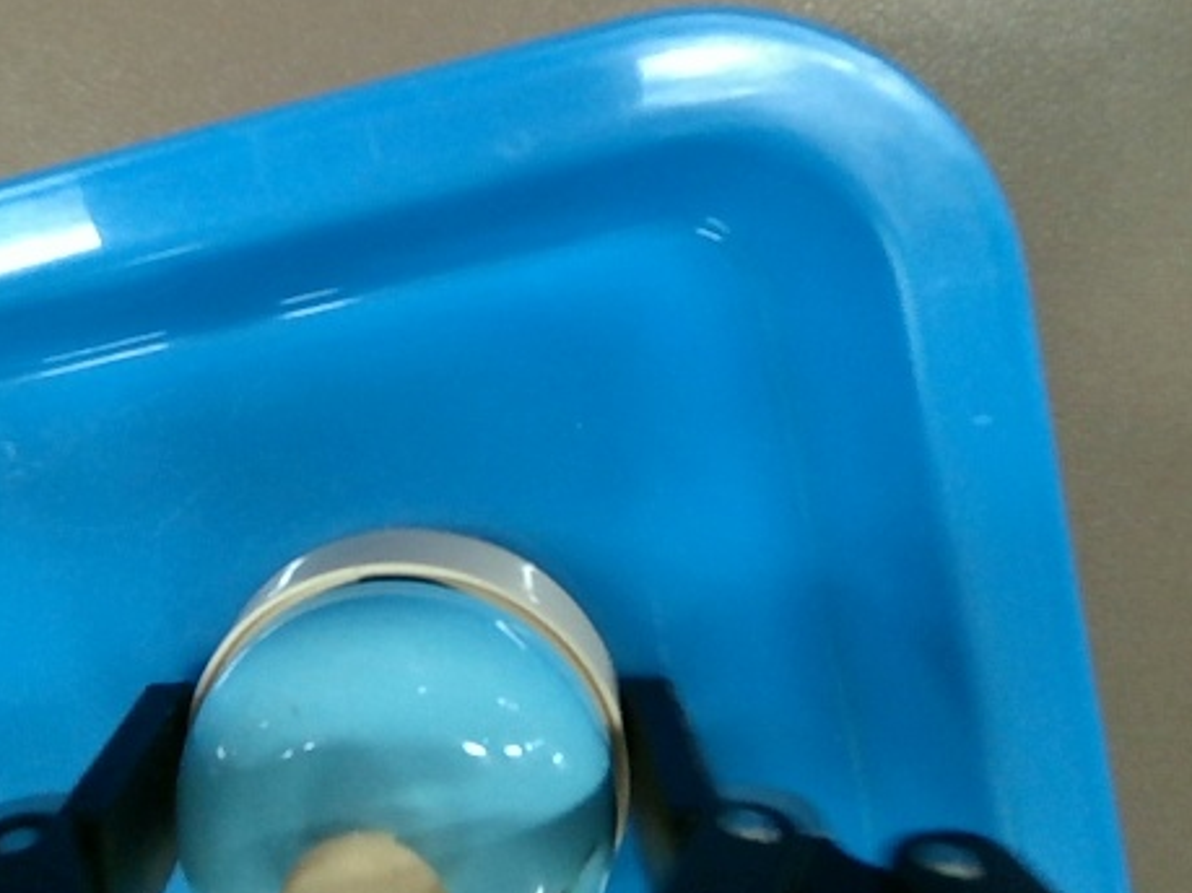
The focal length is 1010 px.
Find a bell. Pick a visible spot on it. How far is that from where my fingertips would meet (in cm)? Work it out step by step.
Where the fingertips would meet: pixel (407, 720), depth ≈ 16.4 cm
Bell: pixel (406, 754), depth ≈ 12.0 cm
Ahead = object depth - fingertip depth = 12.0 - 16.4 = -4.4 cm
Right of the fingertips ≈ 0.3 cm
Down from the fingertips ≈ -1.2 cm
Distance = √(ahead² + right² + down²) = √((-4.4)² + 0.3² + (-1.2)²) = 4.6 cm
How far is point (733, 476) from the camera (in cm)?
14.4
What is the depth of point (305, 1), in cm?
14.3
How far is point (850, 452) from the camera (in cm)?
13.0
